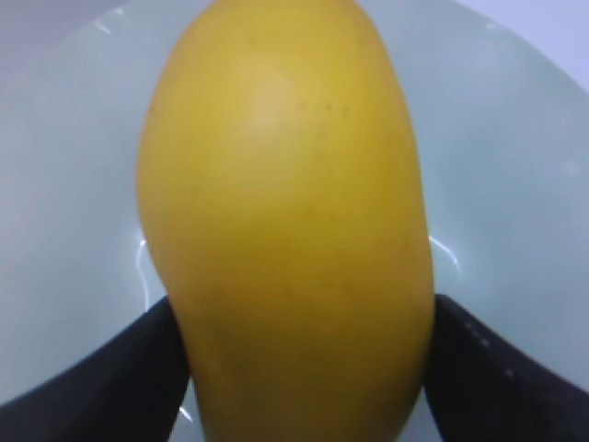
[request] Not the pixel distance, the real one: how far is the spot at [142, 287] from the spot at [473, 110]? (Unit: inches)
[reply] 5.4 in
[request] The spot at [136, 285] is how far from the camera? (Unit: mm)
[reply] 175 mm
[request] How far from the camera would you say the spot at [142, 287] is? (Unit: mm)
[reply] 175 mm
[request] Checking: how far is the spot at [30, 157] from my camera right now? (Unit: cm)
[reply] 15.2 cm
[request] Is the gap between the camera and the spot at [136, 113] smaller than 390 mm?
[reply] Yes
